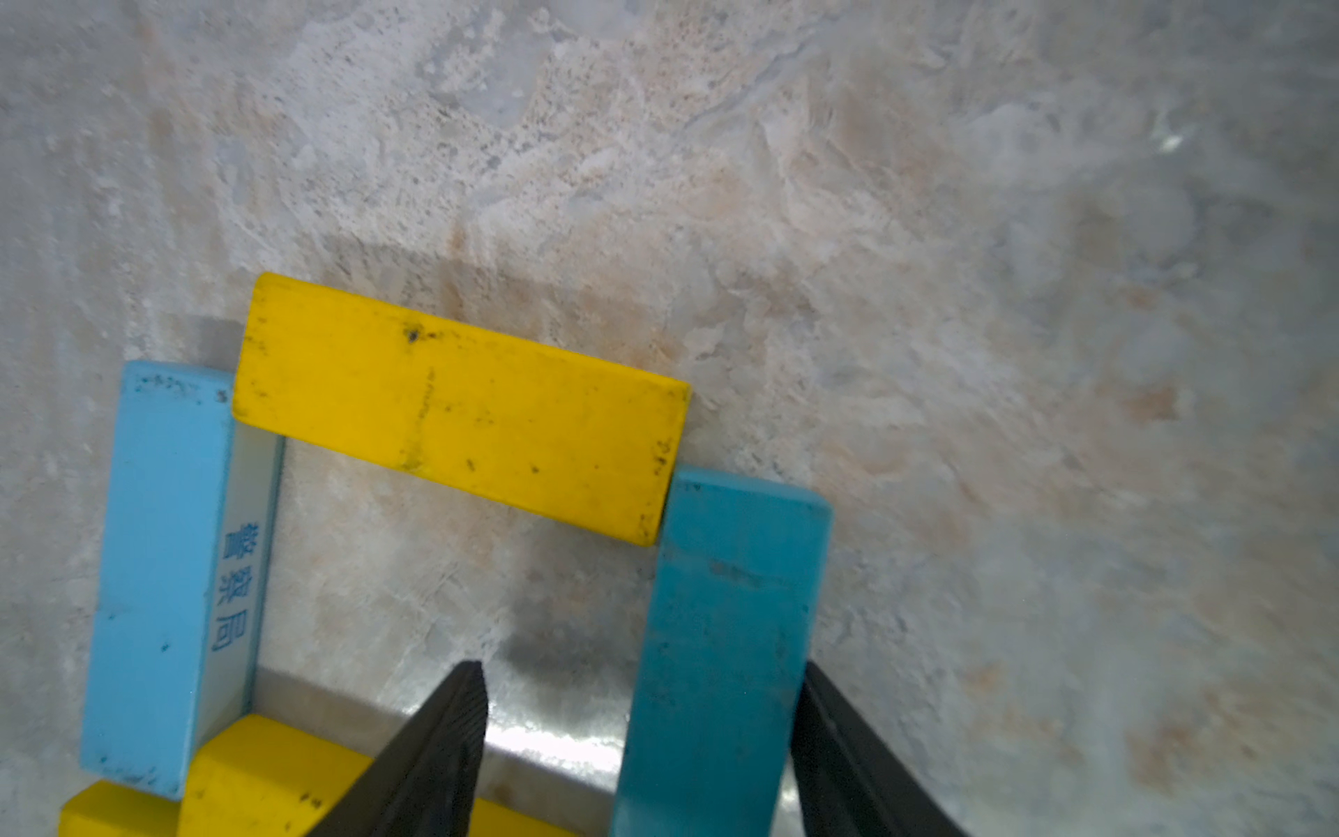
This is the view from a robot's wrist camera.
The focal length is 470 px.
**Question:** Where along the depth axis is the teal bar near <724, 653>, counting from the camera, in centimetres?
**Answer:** 8.6 cm.

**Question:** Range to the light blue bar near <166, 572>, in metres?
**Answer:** 0.101 m.

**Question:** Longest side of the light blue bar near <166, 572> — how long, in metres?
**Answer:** 0.089 m.

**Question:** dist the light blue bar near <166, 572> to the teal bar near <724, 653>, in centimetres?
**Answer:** 11.9 cm.

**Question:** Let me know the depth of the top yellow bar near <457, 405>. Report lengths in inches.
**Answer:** 3.6 in.

